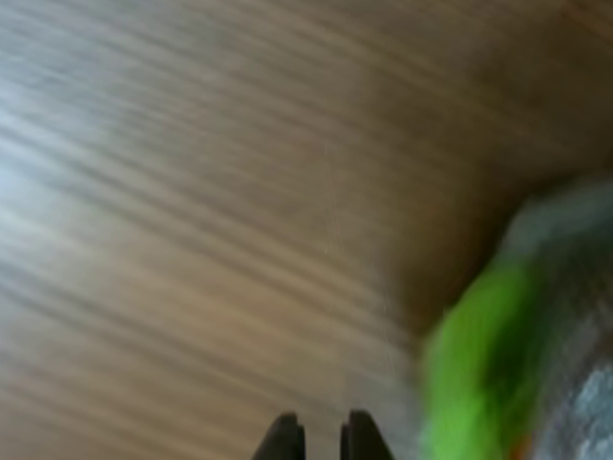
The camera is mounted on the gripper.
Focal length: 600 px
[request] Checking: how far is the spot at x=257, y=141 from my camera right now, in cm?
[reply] 10.4 centimeters
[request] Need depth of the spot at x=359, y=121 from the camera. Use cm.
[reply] 10.2 centimeters
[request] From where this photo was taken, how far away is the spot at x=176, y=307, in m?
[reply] 0.122 meters
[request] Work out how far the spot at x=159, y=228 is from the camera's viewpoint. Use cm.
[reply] 11.3 centimeters
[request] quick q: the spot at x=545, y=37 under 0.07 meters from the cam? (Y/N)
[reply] N
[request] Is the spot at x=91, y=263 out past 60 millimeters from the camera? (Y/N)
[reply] Y
